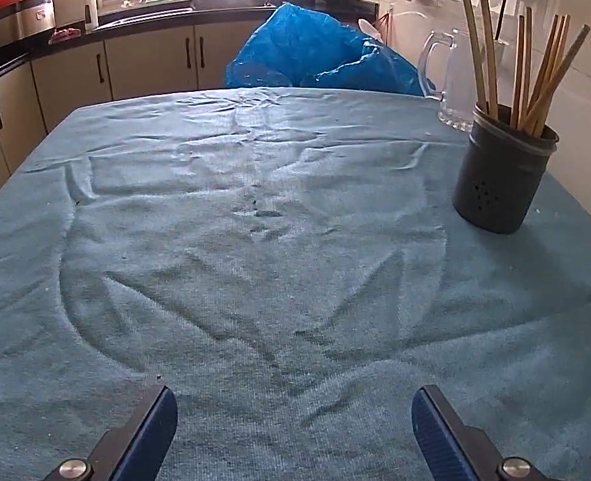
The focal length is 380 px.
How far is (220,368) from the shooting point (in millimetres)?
194

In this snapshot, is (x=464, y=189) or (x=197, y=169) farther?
(x=197, y=169)

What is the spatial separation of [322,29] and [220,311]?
774 mm

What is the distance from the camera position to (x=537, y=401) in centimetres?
17.7

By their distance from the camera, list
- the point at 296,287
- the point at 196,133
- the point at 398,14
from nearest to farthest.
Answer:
the point at 296,287 → the point at 196,133 → the point at 398,14

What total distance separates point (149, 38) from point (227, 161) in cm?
123.2

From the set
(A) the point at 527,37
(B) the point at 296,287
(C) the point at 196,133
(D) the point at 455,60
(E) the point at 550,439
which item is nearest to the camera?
(E) the point at 550,439

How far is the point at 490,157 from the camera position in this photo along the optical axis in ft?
0.917

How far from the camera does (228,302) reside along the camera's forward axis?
23.2 centimetres

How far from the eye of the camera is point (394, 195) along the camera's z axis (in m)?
0.343

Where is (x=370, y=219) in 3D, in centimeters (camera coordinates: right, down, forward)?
(6.2, -1.8, 31.1)

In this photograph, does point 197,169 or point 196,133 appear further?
point 196,133

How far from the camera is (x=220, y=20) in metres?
1.262

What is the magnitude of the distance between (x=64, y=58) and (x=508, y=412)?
1714mm

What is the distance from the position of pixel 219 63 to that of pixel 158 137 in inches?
43.81

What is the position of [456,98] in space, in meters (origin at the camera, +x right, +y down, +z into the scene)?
(0.238, -0.220, 0.505)

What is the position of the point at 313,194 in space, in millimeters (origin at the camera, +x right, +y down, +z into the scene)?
(16, -41, 336)

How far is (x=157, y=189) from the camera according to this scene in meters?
0.336

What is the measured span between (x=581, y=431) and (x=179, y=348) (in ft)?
0.820

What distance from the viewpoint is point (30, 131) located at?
49.22 inches

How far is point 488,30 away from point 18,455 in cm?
47.9

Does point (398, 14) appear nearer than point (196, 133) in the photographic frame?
No

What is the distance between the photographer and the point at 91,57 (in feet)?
4.069
